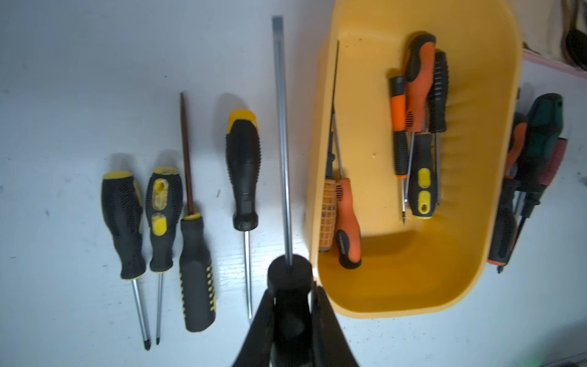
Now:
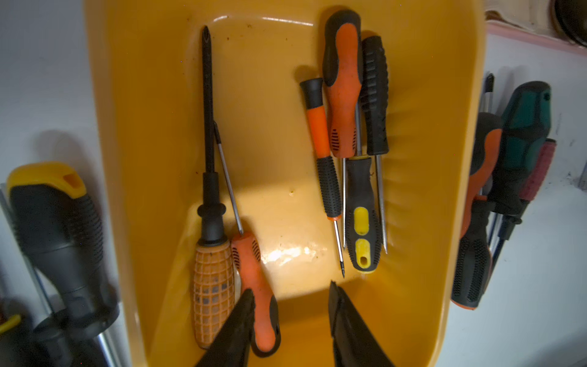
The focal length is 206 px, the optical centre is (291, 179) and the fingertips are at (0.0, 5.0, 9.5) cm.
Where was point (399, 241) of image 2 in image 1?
[450, 197]
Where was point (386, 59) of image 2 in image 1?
[448, 67]
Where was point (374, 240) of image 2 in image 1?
[433, 192]
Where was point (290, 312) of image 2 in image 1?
[363, 248]
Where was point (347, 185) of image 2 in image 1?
[413, 153]
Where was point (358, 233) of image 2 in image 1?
[422, 187]
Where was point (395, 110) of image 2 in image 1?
[452, 103]
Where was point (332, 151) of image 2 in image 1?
[406, 127]
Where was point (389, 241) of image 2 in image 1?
[443, 197]
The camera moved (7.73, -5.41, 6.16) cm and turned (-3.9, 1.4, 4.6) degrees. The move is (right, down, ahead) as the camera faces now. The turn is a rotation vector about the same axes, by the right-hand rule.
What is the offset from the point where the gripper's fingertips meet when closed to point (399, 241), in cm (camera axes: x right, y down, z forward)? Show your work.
Same point in image 1: (450, 197)
Lens distortion: small
Without the rotation = (450, 197) rotated by (3.9, -1.4, -4.6) degrees = (442, 170)
Disparity in y = 170 - 241 = -71 px
Pixels from centre = 170 - 179 = -9 px
Depth = (focal length * move down - pixels from centre * move ahead) / disparity = (206 * (-5.41) - (-9) * 6.16) / (-71) = (-1114.46 - (-55.44)) / (-71) = -1059.02 / (-71) = 14.9 cm
Right of the camera ≈ 7.8 cm
Down from the camera ≈ 4.1 cm
From the fingertips = (right, down, depth) - fingertips = (7.8, 4.1, 14.9) - (0.0, 5.0, 9.5) = (7.8, -0.9, 5.4) cm
Is that point where the fingertips would close? no
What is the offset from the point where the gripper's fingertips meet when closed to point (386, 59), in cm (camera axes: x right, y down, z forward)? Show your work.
Same point in image 1: (448, 67)
Lens distortion: small
Without the rotation = (448, 67) rotated by (3.9, -1.4, -4.6) degrees = (436, 38)
Disparity in x = 436 - 386 = 50 px
Pixels from centre = 436 - 291 = 145 px
Depth = (focal length * move right - pixels from centre * move ahead) / disparity = (206 * 7.73 - 145 * 6.16) / 50 = (1592.38 - 893.2) / 50 = 699.18 / 50 = 14.0 cm
Right of the camera ≈ 6.4 cm
Down from the camera ≈ -7.7 cm
From the fingertips = (right, down, depth) - fingertips = (6.4, -7.7, 14.0) - (0.0, 5.0, 9.5) = (6.4, -12.7, 4.5) cm
Is that point where the fingertips would close? no
